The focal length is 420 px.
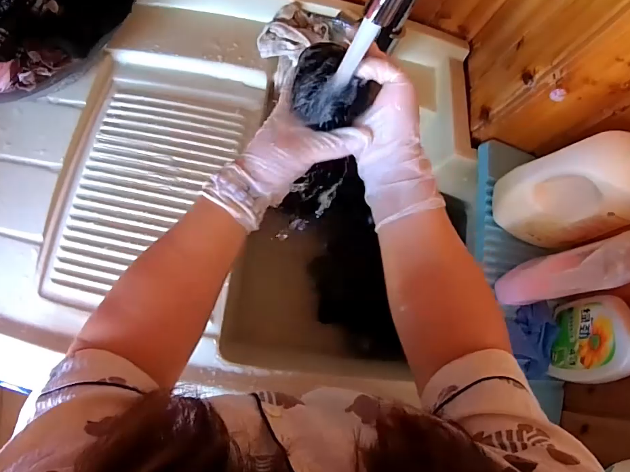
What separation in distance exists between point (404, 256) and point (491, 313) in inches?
3.61

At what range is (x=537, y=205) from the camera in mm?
458

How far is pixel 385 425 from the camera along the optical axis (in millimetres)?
263

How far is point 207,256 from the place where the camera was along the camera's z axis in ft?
1.096

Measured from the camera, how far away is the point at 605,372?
0.403m

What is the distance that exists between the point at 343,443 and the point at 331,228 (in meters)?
0.449

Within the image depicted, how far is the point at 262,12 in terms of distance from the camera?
1.855 ft

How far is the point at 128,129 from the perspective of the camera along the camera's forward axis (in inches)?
20.14

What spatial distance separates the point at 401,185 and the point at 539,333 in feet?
1.065

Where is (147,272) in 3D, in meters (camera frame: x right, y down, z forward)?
(-0.135, 0.030, 0.318)

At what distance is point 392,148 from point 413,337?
168 millimetres

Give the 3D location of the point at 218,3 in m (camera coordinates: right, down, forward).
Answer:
(-0.142, -0.350, 0.545)

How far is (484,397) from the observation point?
0.273 metres

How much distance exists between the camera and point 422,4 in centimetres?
59.1

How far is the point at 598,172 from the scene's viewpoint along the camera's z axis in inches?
14.18

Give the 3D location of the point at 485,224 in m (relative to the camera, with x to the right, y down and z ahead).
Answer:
(0.234, -0.015, 0.540)

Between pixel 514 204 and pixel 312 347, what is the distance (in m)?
0.377
